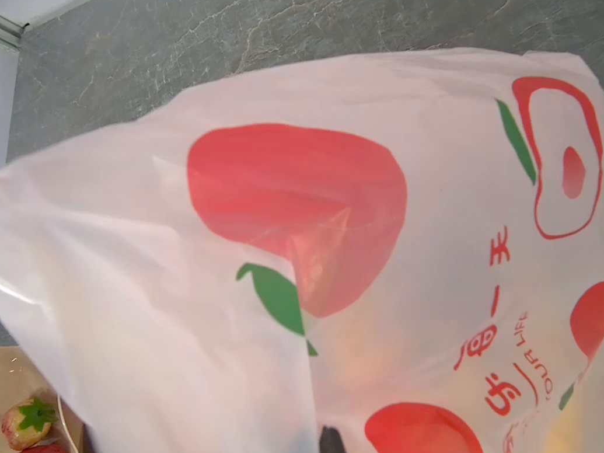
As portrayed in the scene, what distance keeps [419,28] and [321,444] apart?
13.57 inches

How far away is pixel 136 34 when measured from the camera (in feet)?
1.75

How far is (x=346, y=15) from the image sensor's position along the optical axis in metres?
0.38

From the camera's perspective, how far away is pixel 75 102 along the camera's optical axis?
585 mm

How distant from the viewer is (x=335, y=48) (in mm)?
377

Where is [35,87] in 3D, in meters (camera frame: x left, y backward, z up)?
(0.429, -0.648, 0.210)

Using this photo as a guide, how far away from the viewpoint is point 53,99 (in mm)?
616

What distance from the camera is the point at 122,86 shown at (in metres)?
0.54

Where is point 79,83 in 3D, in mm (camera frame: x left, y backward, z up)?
(326, -587, 196)

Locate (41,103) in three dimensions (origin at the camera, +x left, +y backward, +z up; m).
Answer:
(0.408, -0.631, 0.182)

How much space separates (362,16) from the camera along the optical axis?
0.37 meters

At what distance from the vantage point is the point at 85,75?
1.907ft

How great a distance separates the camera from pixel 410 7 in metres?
0.35
